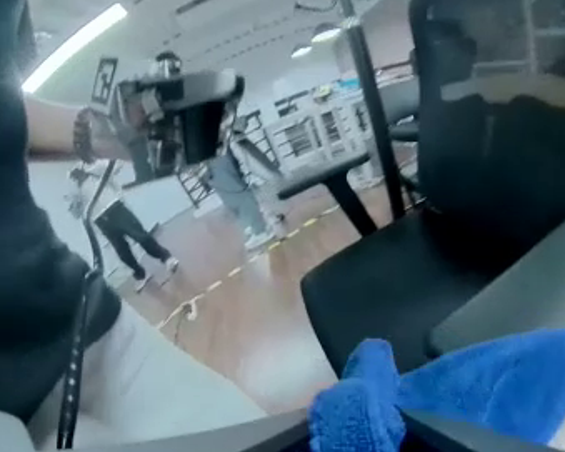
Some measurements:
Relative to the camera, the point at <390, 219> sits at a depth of 155.6 cm.
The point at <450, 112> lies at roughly 45.8 cm from the camera.
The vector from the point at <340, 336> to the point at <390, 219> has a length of 127.8 cm.
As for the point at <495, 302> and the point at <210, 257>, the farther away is the point at <210, 257>.
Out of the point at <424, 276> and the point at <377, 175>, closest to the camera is the point at <424, 276>.
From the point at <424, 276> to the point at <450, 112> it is 36.7 cm.
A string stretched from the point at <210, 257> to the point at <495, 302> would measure 243.2 cm.
